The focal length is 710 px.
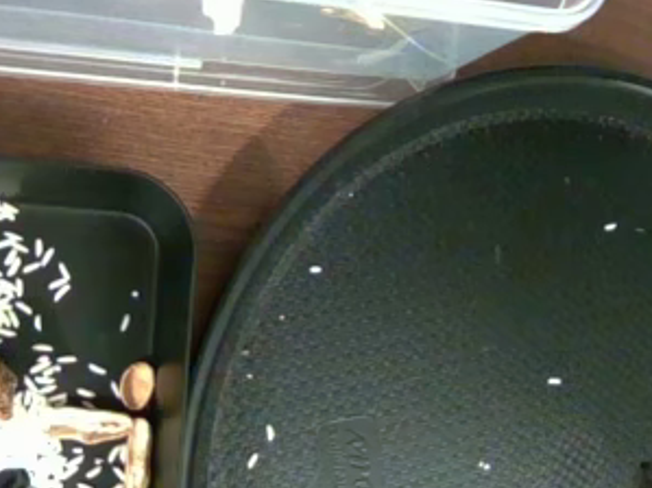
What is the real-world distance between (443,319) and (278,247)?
82 millimetres

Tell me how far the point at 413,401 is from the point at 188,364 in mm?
101

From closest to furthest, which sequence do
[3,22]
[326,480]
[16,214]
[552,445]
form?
[3,22] < [16,214] < [326,480] < [552,445]

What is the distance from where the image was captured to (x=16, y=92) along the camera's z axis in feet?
0.90

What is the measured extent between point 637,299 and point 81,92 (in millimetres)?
267

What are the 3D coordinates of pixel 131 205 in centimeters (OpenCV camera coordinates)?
(-7.3, -1.4, 27.0)

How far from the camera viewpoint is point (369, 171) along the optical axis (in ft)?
1.00

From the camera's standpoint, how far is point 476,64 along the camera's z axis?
0.33 metres

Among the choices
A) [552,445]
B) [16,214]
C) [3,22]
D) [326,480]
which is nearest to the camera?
[3,22]

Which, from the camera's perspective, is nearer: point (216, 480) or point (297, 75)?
point (216, 480)

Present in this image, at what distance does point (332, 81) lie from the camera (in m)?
0.30

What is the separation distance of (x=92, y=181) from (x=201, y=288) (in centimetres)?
6.1

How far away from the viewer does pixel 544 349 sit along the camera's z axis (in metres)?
0.32

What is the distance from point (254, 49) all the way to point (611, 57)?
0.19m

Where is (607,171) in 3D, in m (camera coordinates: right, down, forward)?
(0.135, -0.035, 0.338)

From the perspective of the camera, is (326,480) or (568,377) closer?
(326,480)

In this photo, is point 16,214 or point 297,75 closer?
point 16,214

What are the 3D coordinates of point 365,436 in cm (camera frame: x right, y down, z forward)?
(1.7, 8.1, 29.7)

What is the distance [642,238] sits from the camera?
1.118ft

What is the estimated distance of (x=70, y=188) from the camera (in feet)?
0.85

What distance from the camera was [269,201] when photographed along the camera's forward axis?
298 mm

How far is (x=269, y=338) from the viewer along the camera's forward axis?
28.9 cm

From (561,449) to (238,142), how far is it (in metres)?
0.20
